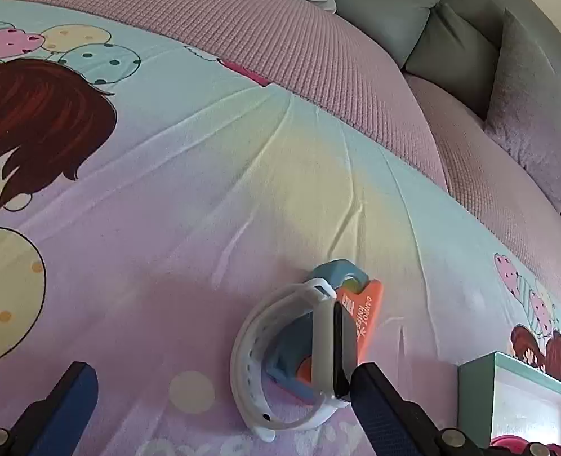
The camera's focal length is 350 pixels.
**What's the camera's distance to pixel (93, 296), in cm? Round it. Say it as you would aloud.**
Twelve centimetres

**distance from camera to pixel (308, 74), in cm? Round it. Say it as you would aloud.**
Thirty-six centimetres

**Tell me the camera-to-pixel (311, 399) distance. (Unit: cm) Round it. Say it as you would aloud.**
Fourteen centimetres

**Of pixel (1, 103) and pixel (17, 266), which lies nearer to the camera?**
Pixel (17, 266)

